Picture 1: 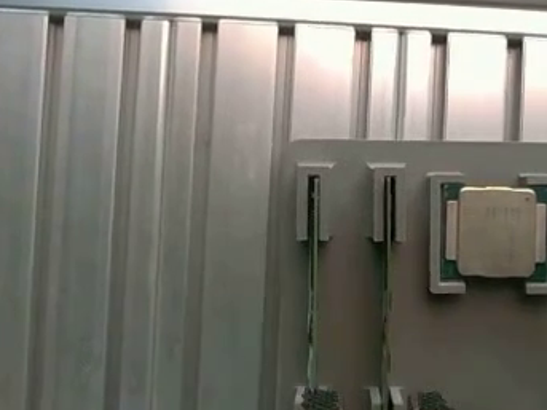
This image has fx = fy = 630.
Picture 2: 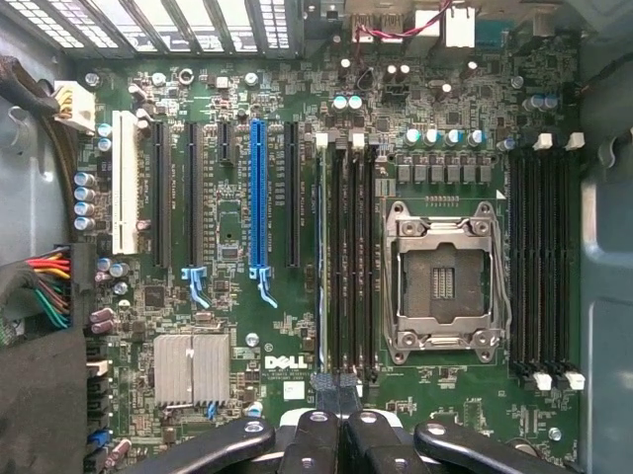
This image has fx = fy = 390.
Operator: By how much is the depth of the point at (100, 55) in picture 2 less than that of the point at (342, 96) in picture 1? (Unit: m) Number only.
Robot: 0.078
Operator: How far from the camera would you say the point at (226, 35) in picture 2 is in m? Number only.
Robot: 0.222
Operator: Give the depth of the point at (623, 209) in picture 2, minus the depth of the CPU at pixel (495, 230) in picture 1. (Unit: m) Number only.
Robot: -0.069
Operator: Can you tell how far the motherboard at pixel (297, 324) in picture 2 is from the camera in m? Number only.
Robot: 0.250
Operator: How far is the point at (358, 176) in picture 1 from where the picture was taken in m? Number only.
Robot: 0.315
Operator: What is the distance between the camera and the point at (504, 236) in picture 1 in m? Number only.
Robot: 0.294
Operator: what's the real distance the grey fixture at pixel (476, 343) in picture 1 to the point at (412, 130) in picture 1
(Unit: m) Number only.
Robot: 0.113
